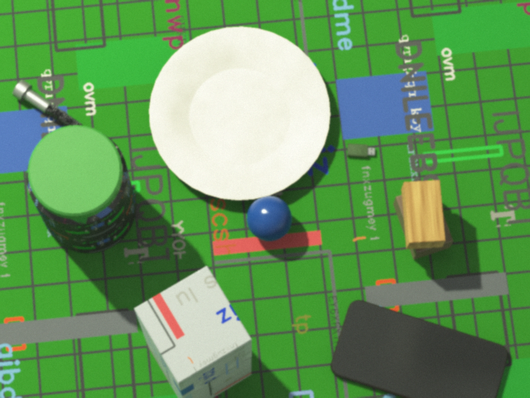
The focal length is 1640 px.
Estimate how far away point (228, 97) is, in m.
1.598
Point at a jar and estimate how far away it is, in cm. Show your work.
Location: (82, 188)
Opposite edges: (38, 211), (126, 167)
Size in pixels = sqrt((126 - 38)^2 + (211 - 167)^2) = 98 px
Physical size ≈ 8.7 cm
Depth = focal length * physical size / size in pixels = 1640 * 8.7 / 98 = 145.6 cm
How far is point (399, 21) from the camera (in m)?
1.623
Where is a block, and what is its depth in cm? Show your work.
Location: (423, 214)
Opposite edges: (420, 181), (426, 247)
Size in pixels = sqrt((426 - 420)^2 + (247 - 181)^2) = 66 px
Physical size ≈ 6.1 cm
Depth = focal length * physical size / size in pixels = 1640 * 6.1 / 66 = 151.6 cm
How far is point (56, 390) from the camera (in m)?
1.530
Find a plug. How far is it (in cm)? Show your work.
Location: (359, 150)
Opposite edges: (348, 150), (374, 151)
Size in pixels = sqrt((374 - 348)^2 + (151 - 150)^2) = 26 px
Physical size ≈ 2.6 cm
Depth = focal length * physical size / size in pixels = 1640 * 2.6 / 26 = 164.0 cm
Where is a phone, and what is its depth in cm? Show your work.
Location: (415, 356)
Opposite edges: (340, 335), (499, 386)
Size in pixels = sqrt((499 - 340)^2 + (386 - 335)^2) = 167 px
Physical size ≈ 15.6 cm
Depth = focal length * physical size / size in pixels = 1640 * 15.6 / 167 = 153.2 cm
